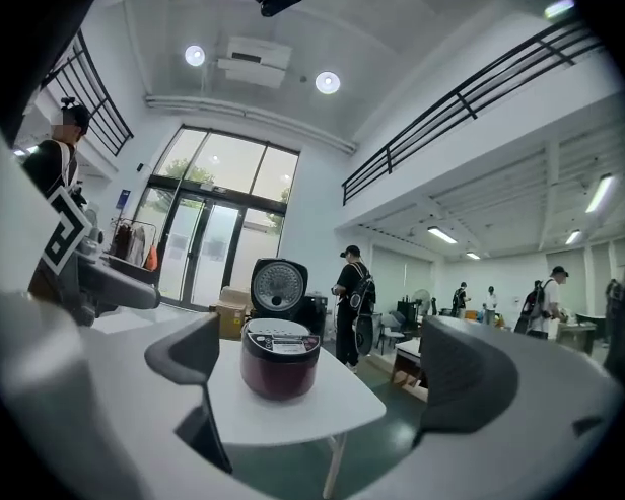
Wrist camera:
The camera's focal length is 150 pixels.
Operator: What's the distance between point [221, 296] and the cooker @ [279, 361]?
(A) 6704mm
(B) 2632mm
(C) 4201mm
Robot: B
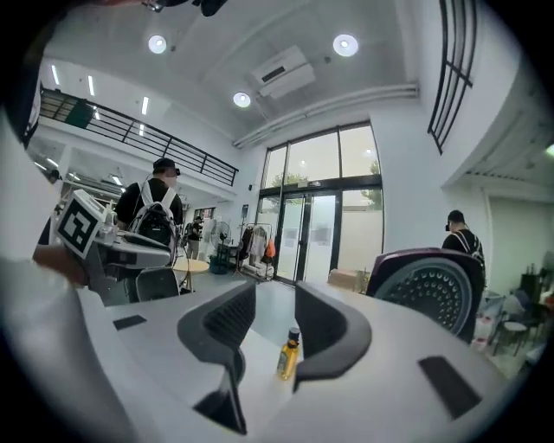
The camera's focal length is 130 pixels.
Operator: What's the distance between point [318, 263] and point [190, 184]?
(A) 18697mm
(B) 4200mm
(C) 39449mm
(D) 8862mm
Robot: B
